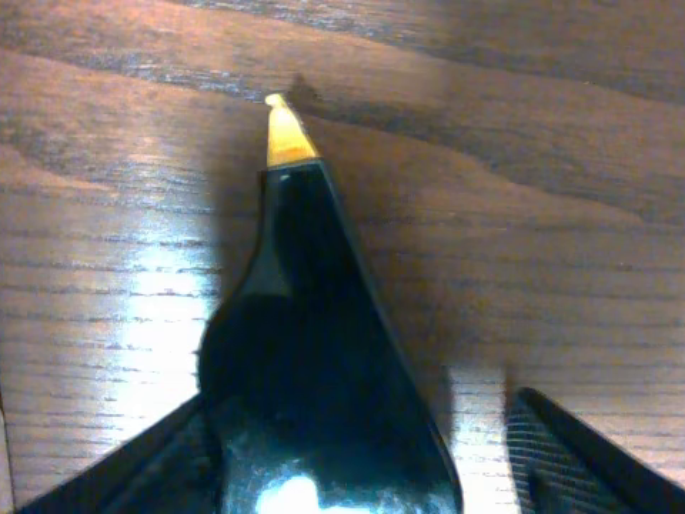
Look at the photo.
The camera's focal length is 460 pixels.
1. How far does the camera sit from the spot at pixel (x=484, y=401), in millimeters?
around 98 millimeters
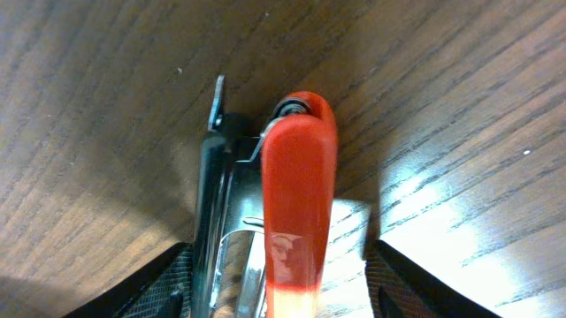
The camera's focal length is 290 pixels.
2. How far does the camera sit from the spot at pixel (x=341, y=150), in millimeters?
around 82 millimeters
